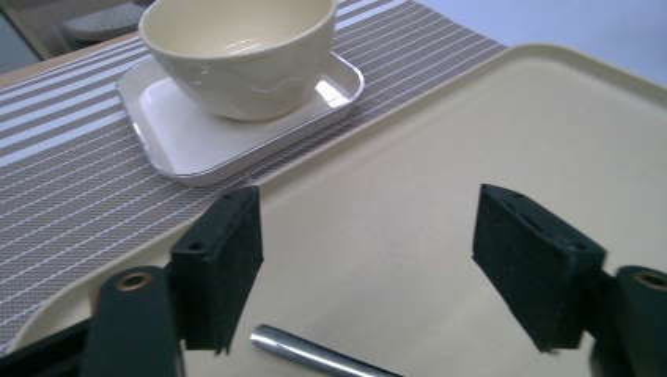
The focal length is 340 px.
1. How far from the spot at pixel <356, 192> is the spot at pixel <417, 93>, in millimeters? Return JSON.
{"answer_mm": 106}
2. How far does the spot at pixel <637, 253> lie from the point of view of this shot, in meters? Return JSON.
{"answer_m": 0.164}
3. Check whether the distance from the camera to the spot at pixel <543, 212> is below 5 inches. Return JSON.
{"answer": true}
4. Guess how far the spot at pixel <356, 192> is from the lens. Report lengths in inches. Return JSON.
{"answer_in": 7.7}
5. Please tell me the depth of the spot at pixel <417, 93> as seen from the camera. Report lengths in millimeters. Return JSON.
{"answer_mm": 254}
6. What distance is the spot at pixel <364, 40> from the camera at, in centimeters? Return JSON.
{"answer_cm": 30.8}
